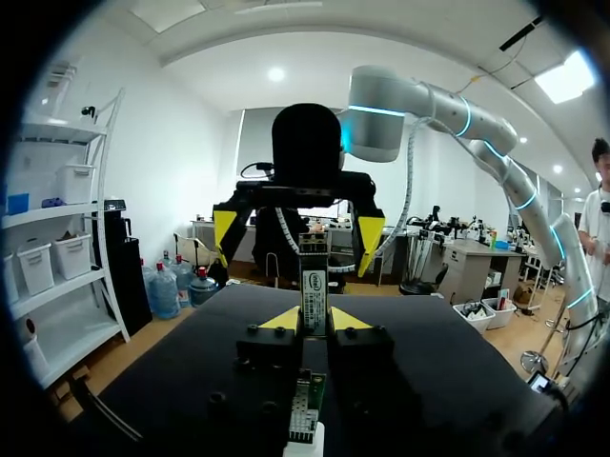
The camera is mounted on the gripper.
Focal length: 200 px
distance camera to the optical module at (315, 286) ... 0.1 m
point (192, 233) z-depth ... 2.4 m
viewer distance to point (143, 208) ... 1.5 m
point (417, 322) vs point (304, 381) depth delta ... 0.3 m
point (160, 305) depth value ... 1.3 m
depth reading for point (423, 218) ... 2.7 m
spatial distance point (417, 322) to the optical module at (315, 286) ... 0.4 m
